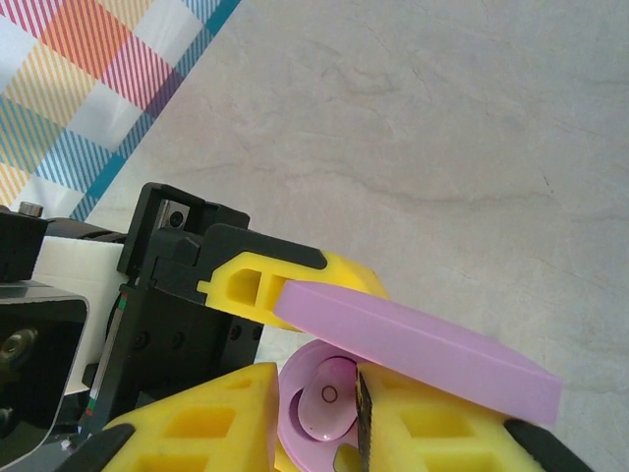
Query: Determine the displacement, expressed in the gripper frame, that brings the fingertips to the tiny pastel purple plastic earbud at (326,410). Report lengths in cm. Roughly is fine.
Result: 0 centimetres right, 1 centimetre down, 0 centimetres forward
